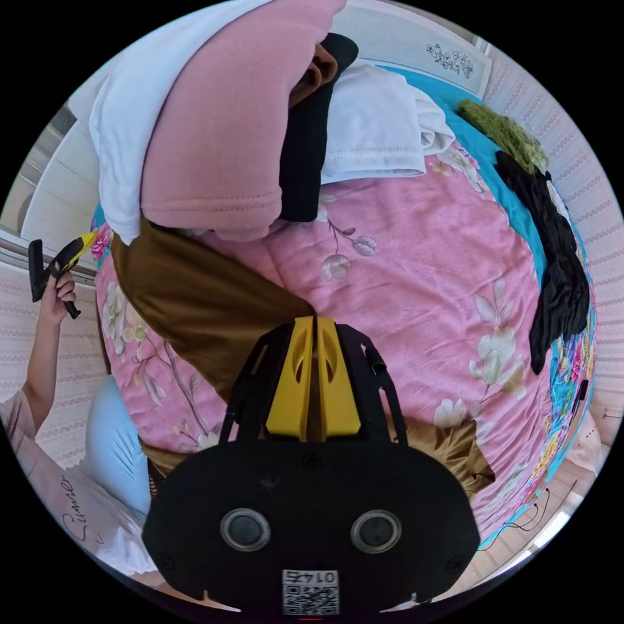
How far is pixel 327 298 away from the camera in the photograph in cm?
13.9

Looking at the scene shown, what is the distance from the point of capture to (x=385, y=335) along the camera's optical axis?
5.30 inches

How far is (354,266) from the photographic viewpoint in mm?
138

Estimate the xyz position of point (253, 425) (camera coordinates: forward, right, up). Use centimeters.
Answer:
(5.8, -2.1, -3.9)

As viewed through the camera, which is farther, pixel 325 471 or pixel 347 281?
pixel 347 281

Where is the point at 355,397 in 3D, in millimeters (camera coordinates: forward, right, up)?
(69, 18, -33)

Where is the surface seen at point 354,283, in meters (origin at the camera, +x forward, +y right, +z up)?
(0.139, 0.034, 0.027)

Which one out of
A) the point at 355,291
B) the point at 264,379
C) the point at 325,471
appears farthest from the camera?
the point at 355,291

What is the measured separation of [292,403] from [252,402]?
1.6cm

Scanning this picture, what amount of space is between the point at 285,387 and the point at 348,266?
0.342 feet

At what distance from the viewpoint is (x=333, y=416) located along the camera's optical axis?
6.2 centimetres

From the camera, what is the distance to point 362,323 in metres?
0.134

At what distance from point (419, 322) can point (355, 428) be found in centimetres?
11.3

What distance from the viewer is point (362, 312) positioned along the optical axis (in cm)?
13.5

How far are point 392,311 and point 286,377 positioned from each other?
10.0cm

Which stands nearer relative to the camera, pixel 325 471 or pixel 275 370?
pixel 325 471

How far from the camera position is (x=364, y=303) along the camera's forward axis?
13.6 cm

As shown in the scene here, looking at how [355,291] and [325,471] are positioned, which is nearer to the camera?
[325,471]

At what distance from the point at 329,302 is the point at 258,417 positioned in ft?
0.319

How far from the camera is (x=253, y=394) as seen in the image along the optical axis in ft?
0.227

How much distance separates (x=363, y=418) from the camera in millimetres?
61

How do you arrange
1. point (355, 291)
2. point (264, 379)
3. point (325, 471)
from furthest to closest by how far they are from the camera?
1. point (355, 291)
2. point (264, 379)
3. point (325, 471)
